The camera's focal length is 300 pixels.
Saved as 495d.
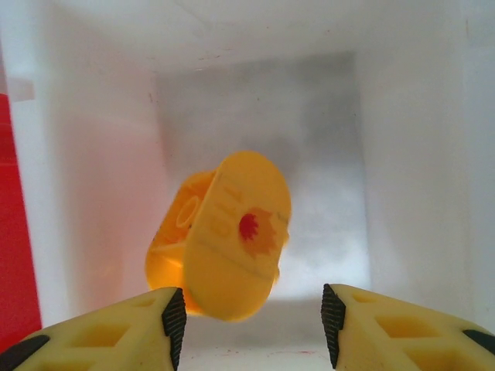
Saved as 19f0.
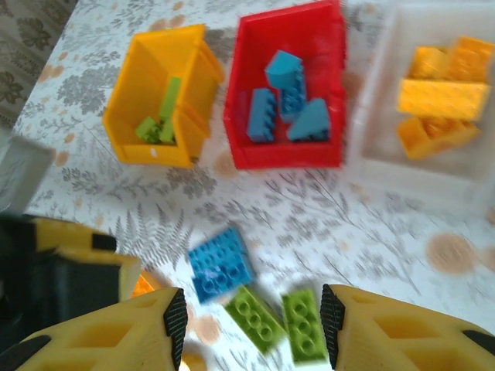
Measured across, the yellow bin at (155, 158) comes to 13 cm.
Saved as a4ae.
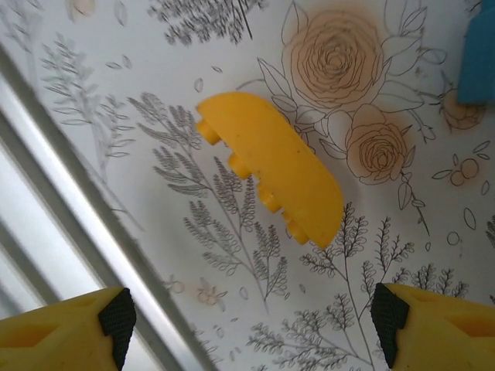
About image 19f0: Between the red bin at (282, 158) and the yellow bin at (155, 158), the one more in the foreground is the red bin.
